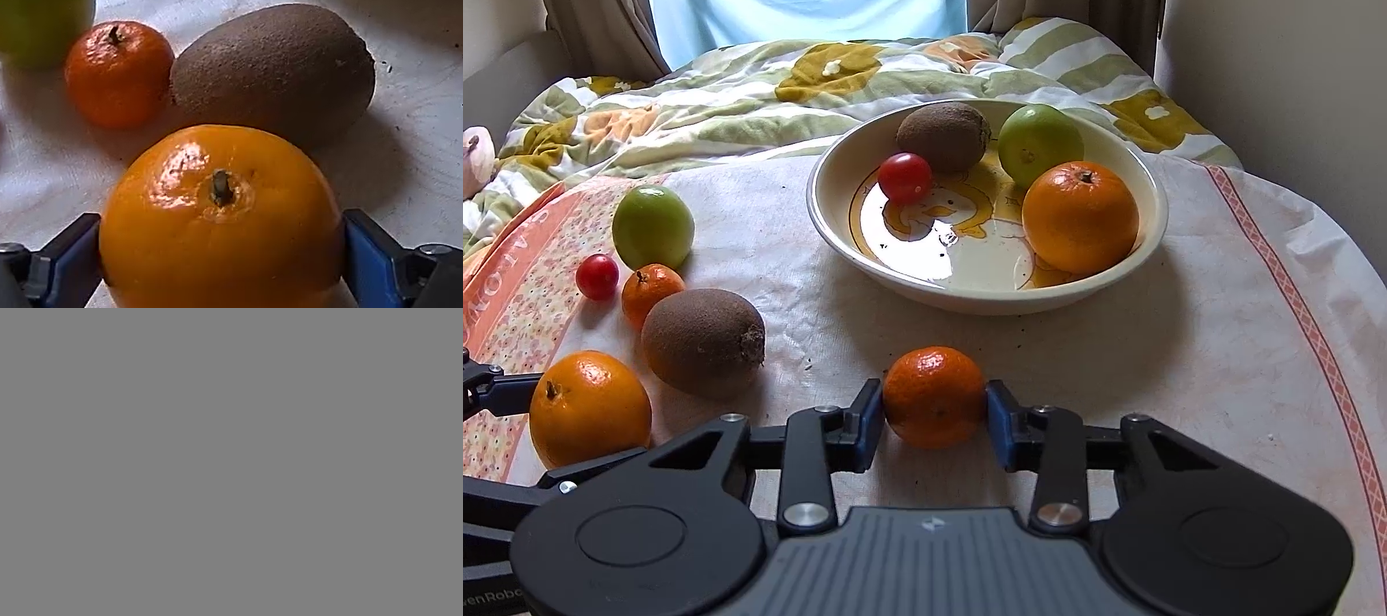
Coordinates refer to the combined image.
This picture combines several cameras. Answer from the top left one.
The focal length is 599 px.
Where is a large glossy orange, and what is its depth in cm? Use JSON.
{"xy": [222, 243], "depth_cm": 11.8}
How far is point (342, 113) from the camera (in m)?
0.187
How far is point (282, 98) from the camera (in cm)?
17.8
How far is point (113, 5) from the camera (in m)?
0.256
